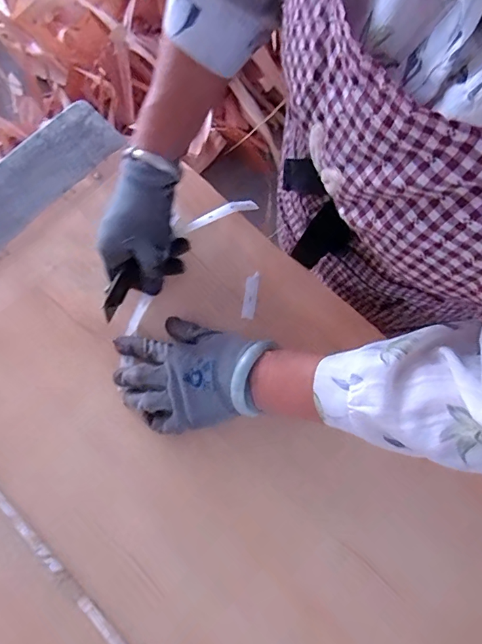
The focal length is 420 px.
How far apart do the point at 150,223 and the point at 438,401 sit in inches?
11.03

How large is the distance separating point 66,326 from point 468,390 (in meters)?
0.385

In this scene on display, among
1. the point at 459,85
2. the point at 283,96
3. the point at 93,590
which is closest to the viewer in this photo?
the point at 459,85

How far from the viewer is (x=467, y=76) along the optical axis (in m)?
0.187

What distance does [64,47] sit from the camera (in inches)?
48.93

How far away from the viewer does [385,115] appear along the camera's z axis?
217 mm

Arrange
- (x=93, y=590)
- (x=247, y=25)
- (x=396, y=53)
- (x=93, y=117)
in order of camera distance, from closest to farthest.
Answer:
(x=396, y=53) < (x=247, y=25) < (x=93, y=590) < (x=93, y=117)

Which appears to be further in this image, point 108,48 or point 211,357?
point 108,48

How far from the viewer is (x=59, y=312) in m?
0.455

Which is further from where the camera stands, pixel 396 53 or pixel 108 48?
pixel 108 48

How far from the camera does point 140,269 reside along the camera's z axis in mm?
405

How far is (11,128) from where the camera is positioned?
1.324 meters

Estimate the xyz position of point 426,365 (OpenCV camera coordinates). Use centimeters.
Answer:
(13.7, 3.2, 31.0)

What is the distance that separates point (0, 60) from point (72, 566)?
1.542 m

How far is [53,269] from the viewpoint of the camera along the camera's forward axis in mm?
461

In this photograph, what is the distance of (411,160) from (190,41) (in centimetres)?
21.9

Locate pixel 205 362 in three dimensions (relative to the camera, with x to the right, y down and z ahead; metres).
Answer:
(-0.034, 0.039, 0.397)

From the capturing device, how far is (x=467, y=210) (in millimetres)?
222

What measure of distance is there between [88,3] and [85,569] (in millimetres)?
1385

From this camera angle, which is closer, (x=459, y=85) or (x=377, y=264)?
(x=459, y=85)

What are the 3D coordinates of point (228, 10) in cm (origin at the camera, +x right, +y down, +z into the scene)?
(-0.9, -23.6, 32.1)

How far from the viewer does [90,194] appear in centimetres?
47.9

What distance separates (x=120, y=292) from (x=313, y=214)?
207 millimetres
